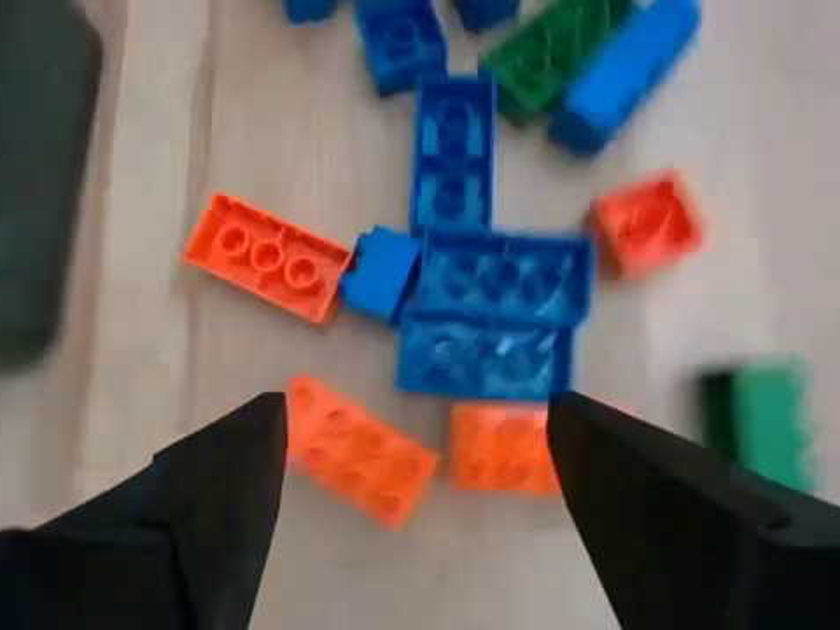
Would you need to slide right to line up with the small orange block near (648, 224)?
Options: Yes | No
Yes
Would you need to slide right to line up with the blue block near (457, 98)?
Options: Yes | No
Yes
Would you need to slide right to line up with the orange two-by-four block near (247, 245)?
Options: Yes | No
No
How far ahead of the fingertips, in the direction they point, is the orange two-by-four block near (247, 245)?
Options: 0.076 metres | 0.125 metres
0.125 metres
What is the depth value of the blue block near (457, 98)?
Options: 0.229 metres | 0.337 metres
0.229 metres
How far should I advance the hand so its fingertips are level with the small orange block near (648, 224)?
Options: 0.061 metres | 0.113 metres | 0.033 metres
0.113 metres
